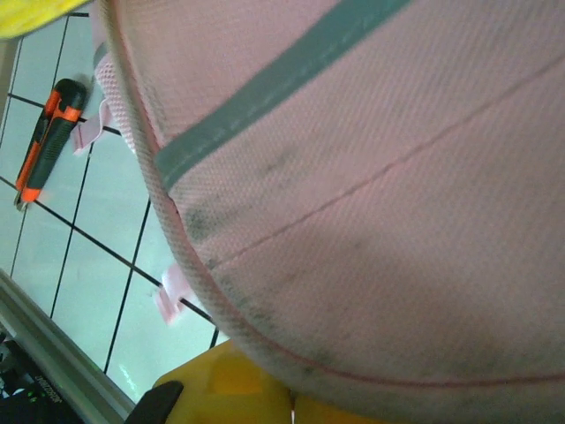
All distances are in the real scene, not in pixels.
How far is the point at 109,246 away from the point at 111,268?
0.018m

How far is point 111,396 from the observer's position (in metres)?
0.290

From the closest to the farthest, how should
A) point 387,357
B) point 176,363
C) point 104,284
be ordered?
1. point 387,357
2. point 176,363
3. point 104,284

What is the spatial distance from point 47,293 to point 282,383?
0.379 m

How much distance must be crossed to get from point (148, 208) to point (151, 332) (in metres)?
0.097

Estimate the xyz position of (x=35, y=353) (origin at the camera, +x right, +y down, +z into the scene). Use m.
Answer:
(-0.255, 0.143, 0.358)

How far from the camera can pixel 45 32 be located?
1.259 ft

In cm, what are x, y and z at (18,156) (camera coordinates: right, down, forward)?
(-30.8, -6.9, 40.3)

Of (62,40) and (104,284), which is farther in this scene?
(62,40)

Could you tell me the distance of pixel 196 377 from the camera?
0.214 feet

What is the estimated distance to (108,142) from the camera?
1.018 ft

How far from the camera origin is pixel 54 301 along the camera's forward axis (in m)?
0.344

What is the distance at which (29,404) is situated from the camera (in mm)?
321

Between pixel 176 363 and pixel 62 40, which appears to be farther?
pixel 62 40

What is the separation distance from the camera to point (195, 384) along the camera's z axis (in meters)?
0.063

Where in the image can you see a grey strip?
[291, 71]

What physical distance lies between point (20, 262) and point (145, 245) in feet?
0.709

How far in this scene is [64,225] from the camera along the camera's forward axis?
0.342 m
